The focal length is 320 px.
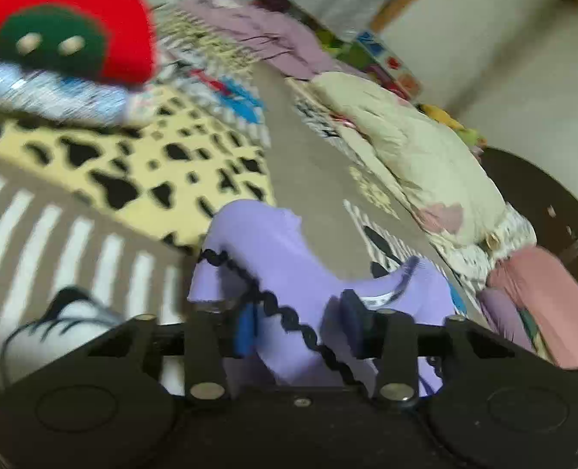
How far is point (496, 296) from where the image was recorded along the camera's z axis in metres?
0.753

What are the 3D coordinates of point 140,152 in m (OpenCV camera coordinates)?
(-0.135, -0.072, 0.261)

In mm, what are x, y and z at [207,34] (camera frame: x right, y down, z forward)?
(-236, -556, 753)

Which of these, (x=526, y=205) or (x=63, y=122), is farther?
(x=526, y=205)

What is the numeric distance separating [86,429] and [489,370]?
0.291 ft

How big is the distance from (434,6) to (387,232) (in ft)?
4.950

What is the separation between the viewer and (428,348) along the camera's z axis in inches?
3.51

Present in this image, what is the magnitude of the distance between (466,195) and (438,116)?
0.870m

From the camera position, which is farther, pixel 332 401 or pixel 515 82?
pixel 515 82

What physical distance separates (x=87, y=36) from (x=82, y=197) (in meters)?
0.121

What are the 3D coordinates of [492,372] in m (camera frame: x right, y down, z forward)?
(0.047, 0.033, 0.059)

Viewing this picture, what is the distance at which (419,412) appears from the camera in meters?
0.057

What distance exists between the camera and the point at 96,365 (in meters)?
0.065

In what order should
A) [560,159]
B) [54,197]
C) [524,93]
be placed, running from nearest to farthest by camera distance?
[54,197] < [560,159] < [524,93]

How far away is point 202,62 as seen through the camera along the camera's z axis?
1.839ft

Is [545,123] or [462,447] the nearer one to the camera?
[462,447]

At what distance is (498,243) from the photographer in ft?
3.212

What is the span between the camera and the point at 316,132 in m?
0.762

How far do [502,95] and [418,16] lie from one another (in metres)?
0.682

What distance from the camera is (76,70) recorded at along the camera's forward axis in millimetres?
179

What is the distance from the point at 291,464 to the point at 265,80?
0.884 meters

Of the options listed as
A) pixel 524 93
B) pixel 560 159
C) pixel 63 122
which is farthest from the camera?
pixel 524 93

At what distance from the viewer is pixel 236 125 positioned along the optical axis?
1.484 feet
